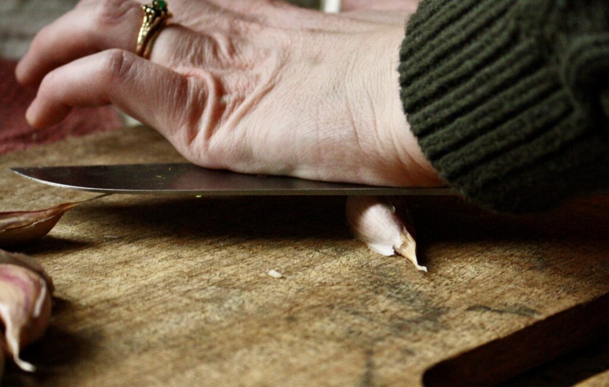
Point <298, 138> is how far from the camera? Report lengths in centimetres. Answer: 36.1 cm.
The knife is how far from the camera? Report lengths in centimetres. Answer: 36.7 cm.
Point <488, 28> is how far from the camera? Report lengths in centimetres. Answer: 30.9 cm.
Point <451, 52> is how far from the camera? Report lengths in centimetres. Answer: 32.1 cm.
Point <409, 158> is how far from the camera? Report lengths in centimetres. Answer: 34.3 cm.
